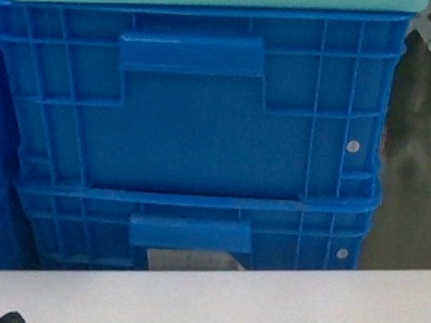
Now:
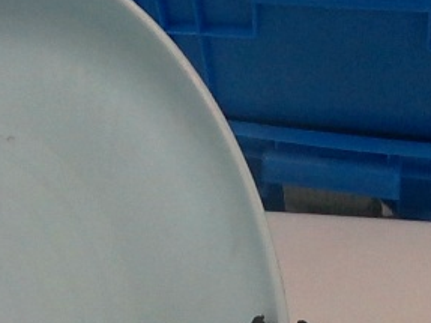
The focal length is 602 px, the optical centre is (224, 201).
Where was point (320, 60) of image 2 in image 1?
[178, 125]
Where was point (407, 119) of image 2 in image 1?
[253, 178]
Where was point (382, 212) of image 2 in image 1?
[237, 268]
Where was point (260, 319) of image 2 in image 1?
on the gripper
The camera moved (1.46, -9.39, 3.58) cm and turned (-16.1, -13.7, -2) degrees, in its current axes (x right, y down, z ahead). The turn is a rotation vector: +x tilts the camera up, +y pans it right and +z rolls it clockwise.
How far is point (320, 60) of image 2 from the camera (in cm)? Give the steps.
Match in image 1: (178, 125)
Lens distortion: small
Corrected for the turn = (178, 125) rotated by (16.1, 13.7, 2) degrees = (332, -60)
Parallax in y = -60 - 60 = -120 px
Pixels from centre = -60 - 201 = -261 px
Depth = (focal length * move down - pixels from centre * move ahead) / parallax = (602 * (-9.39) - (-261) * 3.58) / (-120) = (-5652.78 - (-934.38)) / (-120) = -4718.4 / (-120) = 39.3 cm
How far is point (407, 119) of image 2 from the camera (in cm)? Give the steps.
Match in image 1: (253, 178)
Lens distortion: small
Corrected for the turn = (253, 178) rotated by (16.1, 13.7, 2) degrees = (413, 0)
Parallax in y = 0 - 119 = -119 px
Pixels from centre = 0 - 201 = -201 px
Depth = (focal length * move down - pixels from centre * move ahead) / parallax = (602 * (-9.39) - (-201) * 3.58) / (-119) = (-5652.78 - (-719.58)) / (-119) = -4933.2 / (-119) = 41.5 cm
